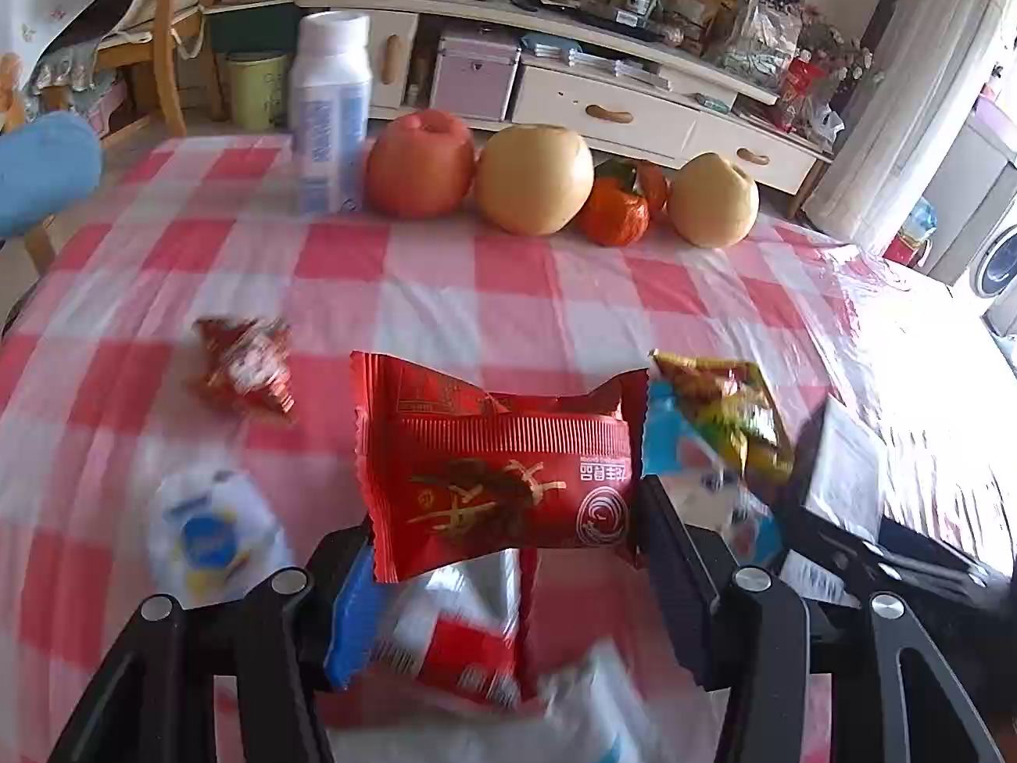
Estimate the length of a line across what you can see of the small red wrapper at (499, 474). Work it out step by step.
True size ≈ 6.3 cm
Endpoints: (356, 466), (632, 483)
Apparent size = sqrt((632 - 356)^2 + (483 - 466)^2) = 277 px
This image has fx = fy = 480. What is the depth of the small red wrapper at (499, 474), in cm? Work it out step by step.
Depth = focal length * true size / apparent size = 480 * 6.3 / 277 = 10.9 cm
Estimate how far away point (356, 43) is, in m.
0.222
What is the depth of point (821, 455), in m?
0.213
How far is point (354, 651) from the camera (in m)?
0.072
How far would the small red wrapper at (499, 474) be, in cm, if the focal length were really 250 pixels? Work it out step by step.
Depth = focal length * true size / apparent size = 250 * 6.3 / 277 = 5.7 cm
